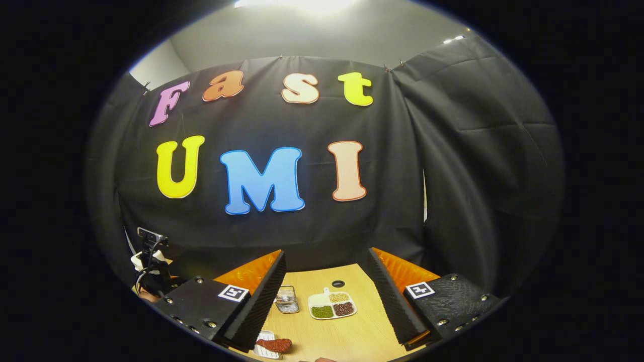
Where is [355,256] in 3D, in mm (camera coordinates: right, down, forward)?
(161, 402, 708)

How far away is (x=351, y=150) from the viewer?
703mm

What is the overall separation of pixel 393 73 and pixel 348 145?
26.81 inches

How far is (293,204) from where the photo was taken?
0.644 metres

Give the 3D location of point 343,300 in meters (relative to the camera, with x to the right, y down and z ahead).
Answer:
(0.073, 0.459, 0.416)

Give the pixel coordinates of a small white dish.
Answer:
(264, 336)

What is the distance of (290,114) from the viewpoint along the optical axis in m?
0.634

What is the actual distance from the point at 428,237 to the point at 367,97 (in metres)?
0.877

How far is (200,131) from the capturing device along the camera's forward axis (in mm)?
522

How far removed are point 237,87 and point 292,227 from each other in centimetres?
78.5

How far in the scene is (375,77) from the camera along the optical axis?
2.398 feet

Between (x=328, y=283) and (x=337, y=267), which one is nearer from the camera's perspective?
(x=328, y=283)

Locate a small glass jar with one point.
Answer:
[287, 298]

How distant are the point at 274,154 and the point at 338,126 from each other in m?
0.319

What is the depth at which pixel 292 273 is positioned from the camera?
618 mm

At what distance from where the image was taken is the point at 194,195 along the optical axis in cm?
52.7

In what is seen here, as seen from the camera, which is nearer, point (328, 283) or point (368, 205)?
point (328, 283)

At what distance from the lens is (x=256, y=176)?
60.4cm
